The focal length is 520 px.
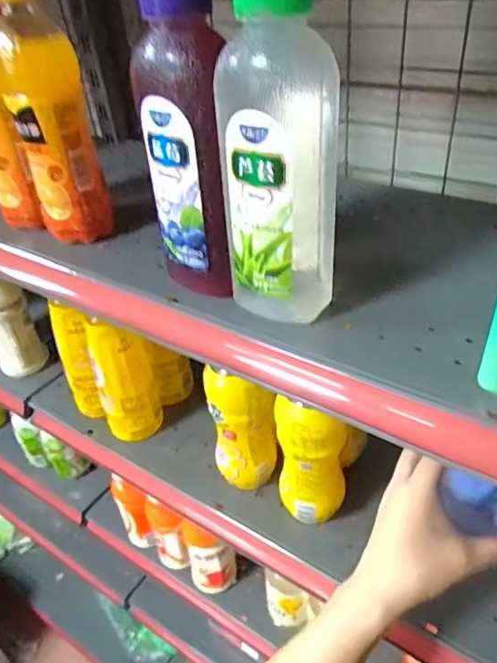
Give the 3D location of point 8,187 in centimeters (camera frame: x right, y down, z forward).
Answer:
(-22.4, -13.4, 48.7)

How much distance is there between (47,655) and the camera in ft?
5.204

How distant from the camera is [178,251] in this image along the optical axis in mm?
383

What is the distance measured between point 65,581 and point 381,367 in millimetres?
1694

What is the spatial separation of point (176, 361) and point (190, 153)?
38.1 centimetres

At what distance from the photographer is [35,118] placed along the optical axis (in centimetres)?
40.8

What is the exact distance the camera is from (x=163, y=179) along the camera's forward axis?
1.165ft

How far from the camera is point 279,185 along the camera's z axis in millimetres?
302

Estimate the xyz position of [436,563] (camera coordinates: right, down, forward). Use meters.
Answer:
(0.141, 0.175, 0.385)

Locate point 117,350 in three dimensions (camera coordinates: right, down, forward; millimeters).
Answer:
(-145, 21, 579)

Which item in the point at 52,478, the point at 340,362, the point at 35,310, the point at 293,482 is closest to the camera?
the point at 340,362

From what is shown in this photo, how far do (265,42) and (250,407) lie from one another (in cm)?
32.5

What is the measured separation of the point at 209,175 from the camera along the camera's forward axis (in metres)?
0.333

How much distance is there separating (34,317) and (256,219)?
0.531 meters

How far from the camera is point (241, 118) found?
286 mm

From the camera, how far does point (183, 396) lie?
0.709m

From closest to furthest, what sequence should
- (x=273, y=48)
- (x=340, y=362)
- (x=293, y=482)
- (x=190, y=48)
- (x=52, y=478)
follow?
(x=273, y=48) < (x=190, y=48) < (x=340, y=362) < (x=293, y=482) < (x=52, y=478)

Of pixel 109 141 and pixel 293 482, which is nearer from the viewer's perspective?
pixel 293 482

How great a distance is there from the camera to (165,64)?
308 millimetres

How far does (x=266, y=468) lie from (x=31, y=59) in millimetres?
438

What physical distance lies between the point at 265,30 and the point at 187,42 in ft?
0.182

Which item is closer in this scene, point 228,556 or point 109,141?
point 109,141

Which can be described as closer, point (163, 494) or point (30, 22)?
point (30, 22)
